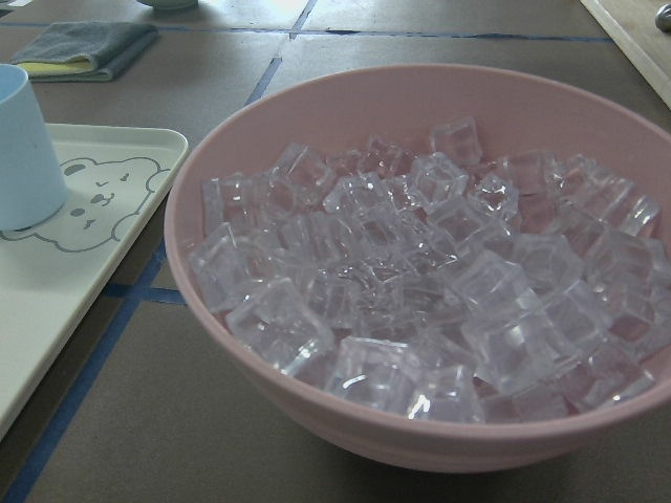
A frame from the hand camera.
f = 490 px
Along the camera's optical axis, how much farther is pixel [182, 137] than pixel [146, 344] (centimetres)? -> 11.8 cm
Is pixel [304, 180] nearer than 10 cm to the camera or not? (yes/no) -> no
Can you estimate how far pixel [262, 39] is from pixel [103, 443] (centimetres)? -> 46.1 cm
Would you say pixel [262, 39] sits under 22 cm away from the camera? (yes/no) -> no
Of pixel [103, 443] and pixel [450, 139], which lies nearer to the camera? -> pixel [103, 443]
